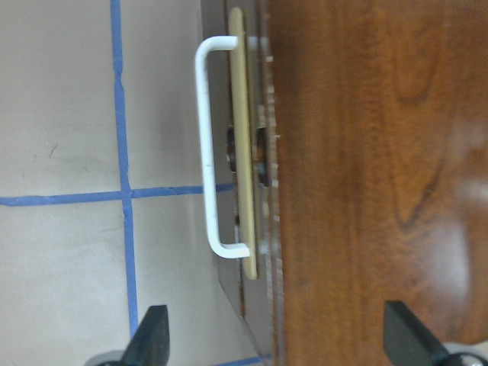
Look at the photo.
fingertip distance (the whitish handle): 0.190 m.
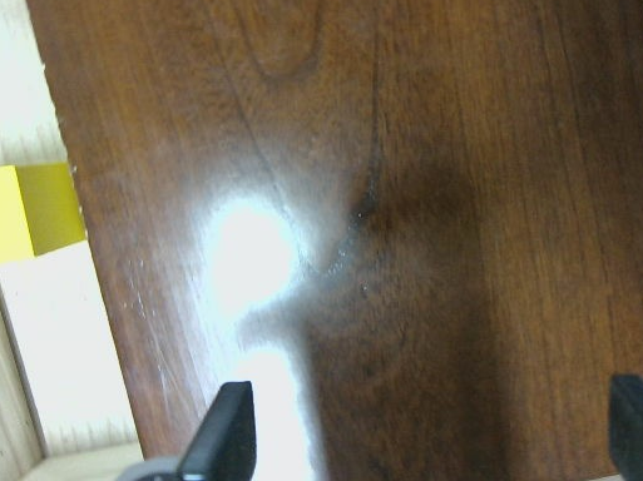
fingertip distance (the yellow block): 0.245 m.
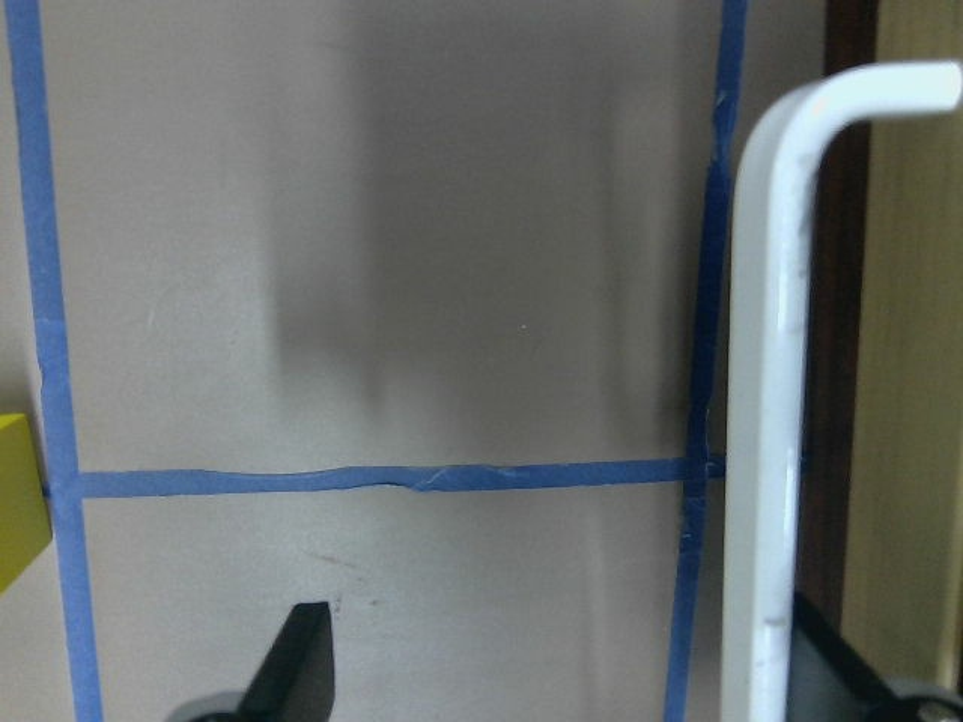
fingertip distance (the yellow block): 0.186 m.
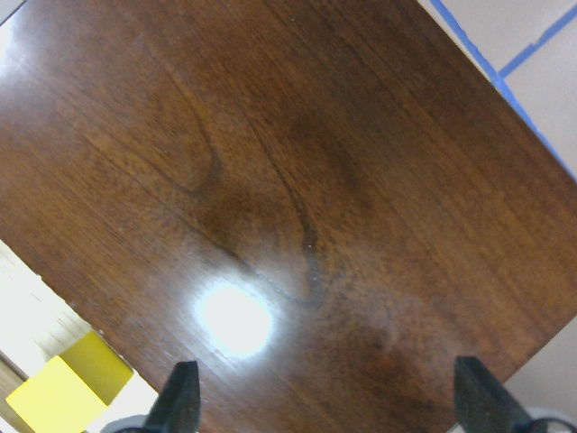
fingertip distance (the yellow block near (55,401)): 0.214 m.
